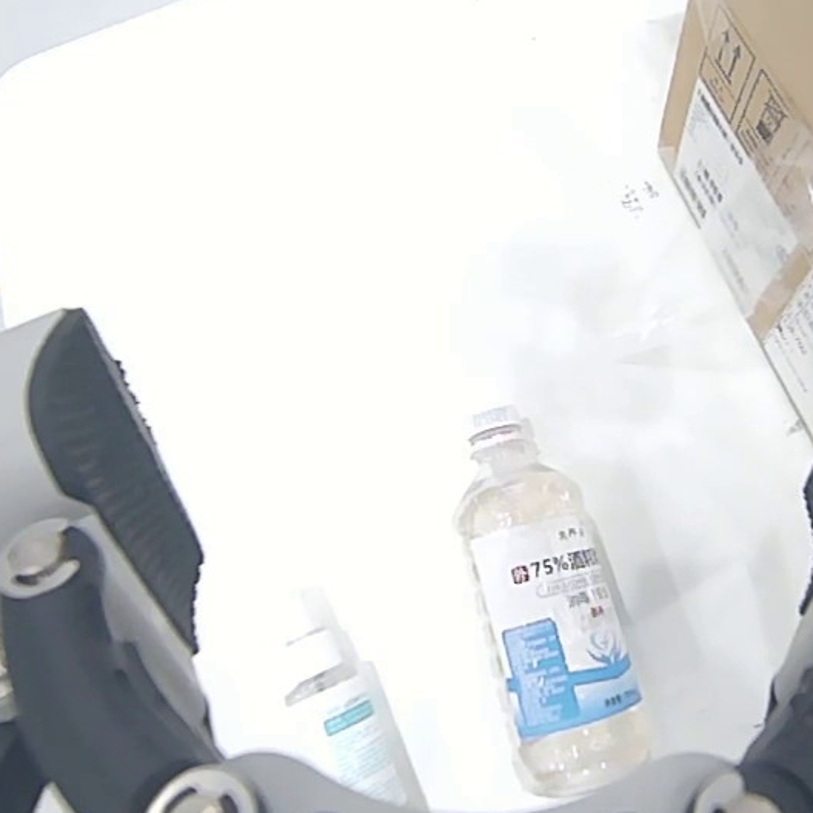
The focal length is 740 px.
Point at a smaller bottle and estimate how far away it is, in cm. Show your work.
Location: (336, 702)
Edge pixels: (296, 722), (381, 690)
Size in pixels = sqrt((381 - 296)^2 + (722 - 690)^2) = 91 px
Actual size: about 4.3 cm
Distance from the camera = focal length * actual size / size in pixels = 740 * 4.3 / 91 = 35.0 cm
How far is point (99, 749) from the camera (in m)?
0.07
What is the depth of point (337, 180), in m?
0.48
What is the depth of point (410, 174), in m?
0.48
